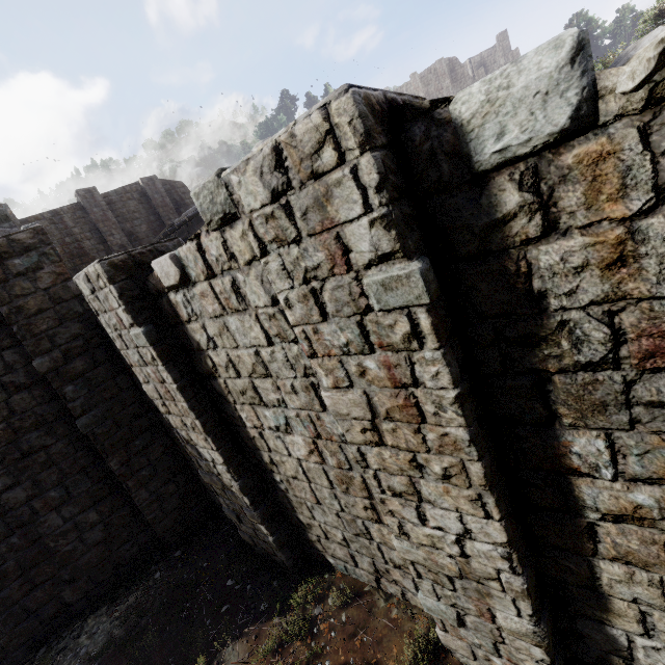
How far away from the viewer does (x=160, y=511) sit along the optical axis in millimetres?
7895

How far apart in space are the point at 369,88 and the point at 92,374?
7.66 metres

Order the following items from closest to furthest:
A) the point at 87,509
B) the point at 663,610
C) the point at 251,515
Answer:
the point at 663,610 < the point at 251,515 < the point at 87,509

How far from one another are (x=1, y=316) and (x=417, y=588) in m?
8.71

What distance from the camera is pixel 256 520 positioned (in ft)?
19.3

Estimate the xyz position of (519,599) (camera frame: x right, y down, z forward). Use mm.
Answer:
(1697, 2425, 3025)

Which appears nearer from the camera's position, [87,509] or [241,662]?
[241,662]

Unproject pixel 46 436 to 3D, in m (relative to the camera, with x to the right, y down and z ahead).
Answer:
(-5.88, 2.14, 6.83)

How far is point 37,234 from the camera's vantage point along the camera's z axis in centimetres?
643

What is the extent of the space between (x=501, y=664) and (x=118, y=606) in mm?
7562

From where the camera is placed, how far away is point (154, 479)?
7797 mm

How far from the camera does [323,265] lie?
2467 millimetres

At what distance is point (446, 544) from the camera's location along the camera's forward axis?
10.7 ft

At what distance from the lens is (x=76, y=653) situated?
21.1 ft

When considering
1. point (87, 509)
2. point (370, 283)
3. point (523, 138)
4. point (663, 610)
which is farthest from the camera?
point (87, 509)

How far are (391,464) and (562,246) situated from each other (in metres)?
2.27

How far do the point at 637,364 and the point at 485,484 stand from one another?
1.34 meters

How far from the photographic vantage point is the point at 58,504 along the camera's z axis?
22.9 ft

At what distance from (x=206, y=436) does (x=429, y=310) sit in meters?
4.55

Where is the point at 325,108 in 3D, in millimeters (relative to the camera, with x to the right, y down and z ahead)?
(-39, -1298, 1927)

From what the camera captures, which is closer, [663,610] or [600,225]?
[600,225]

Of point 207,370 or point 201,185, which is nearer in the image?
point 201,185

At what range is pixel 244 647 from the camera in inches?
214
